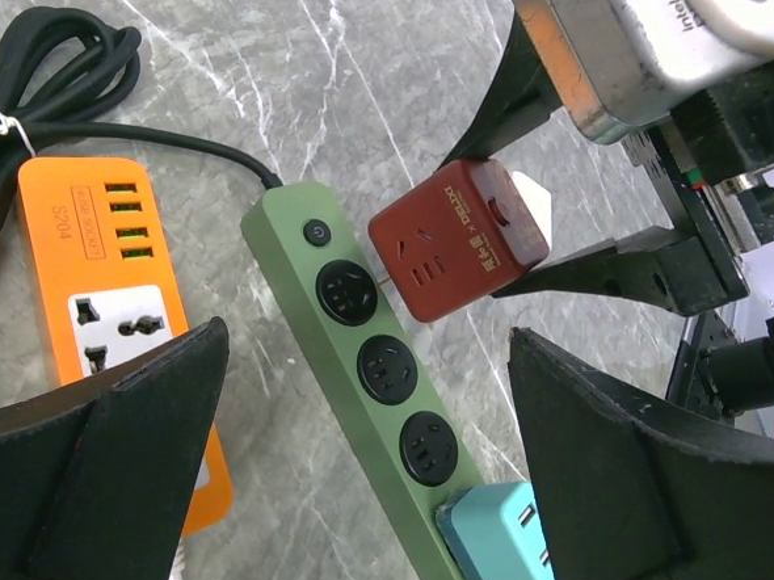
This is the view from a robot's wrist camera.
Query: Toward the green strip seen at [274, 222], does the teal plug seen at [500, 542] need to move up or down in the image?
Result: up
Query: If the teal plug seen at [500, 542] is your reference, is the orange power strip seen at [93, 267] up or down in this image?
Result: up
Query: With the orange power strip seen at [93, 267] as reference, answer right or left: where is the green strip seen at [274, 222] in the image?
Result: right
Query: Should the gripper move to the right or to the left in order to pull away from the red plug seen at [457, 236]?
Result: left
